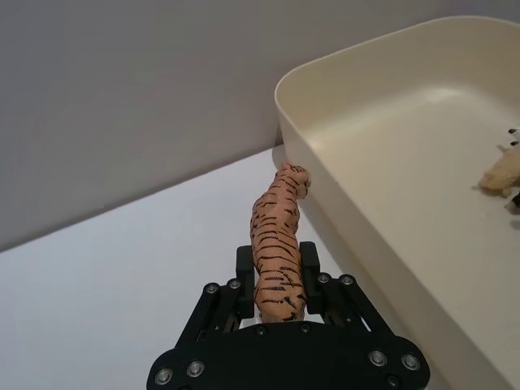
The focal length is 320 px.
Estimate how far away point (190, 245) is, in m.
0.277
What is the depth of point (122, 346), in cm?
22.7
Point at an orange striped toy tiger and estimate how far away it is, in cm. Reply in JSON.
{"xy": [278, 244], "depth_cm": 15.7}
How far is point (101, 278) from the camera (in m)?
0.265
